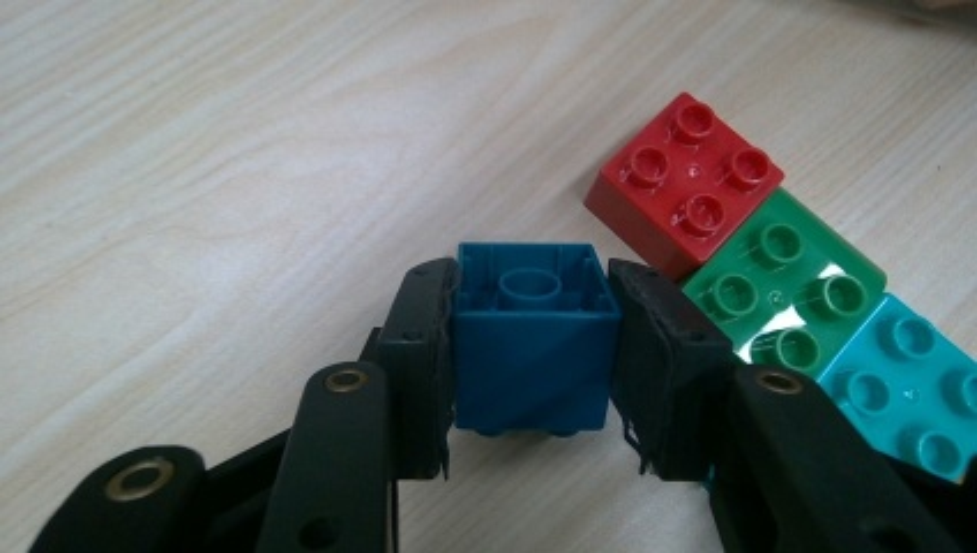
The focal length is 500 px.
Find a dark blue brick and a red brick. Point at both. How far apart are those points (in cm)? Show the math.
Dark blue brick: at (531, 335), depth ~ 8.4 cm
Red brick: at (685, 187), depth ~ 11.4 cm
Gap across the image ~ 4.8 cm
Depth gap = 11.4 - 8.4 = 3.0 cm
Straight-line distance = sqrt(gap across the image**2 + depth gap**2) = sqrt(4.8**2 + 3.0**2) = 5.7 cm
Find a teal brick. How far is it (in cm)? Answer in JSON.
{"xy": [911, 383], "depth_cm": 10.2}
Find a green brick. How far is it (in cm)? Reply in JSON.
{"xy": [786, 286], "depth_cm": 10.7}
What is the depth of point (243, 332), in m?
0.124
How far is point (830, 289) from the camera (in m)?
0.106
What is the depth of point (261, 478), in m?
0.066
